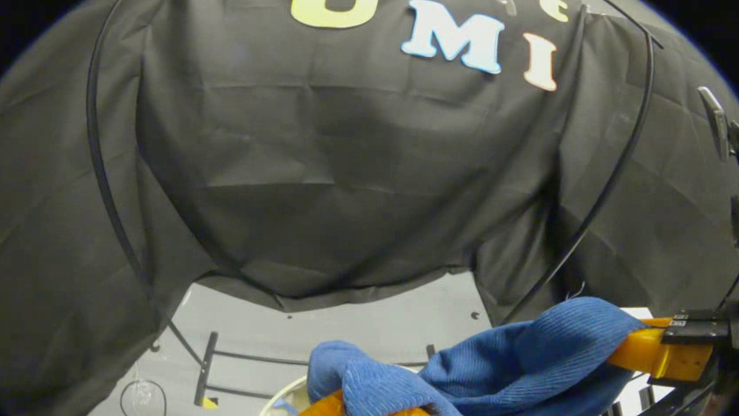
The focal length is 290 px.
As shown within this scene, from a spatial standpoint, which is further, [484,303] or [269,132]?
[484,303]

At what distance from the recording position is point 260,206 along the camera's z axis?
39.52 inches

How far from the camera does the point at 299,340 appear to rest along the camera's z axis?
986mm

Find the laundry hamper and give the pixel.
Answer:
[277,410]

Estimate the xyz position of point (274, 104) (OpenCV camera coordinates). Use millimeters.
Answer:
(-303, -396, 825)

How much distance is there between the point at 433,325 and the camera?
124.2 centimetres

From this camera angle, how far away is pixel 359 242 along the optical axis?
119.9 centimetres

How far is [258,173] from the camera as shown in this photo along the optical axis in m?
0.935

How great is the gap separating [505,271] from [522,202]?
0.505 metres

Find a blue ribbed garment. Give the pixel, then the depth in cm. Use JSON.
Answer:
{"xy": [528, 364], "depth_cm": 13.3}

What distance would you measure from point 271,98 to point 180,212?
0.637 metres

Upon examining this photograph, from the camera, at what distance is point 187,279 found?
103.5cm

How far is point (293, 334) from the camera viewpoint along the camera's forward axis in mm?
1003

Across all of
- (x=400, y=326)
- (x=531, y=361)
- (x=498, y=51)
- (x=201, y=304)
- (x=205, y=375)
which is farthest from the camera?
(x=400, y=326)

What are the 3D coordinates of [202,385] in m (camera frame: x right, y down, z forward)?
(-0.576, 0.662, 0.637)

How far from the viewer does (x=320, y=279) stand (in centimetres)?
119.6

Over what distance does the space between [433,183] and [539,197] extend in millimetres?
699

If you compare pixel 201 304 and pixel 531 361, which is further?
pixel 201 304

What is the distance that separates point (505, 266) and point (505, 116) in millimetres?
1000
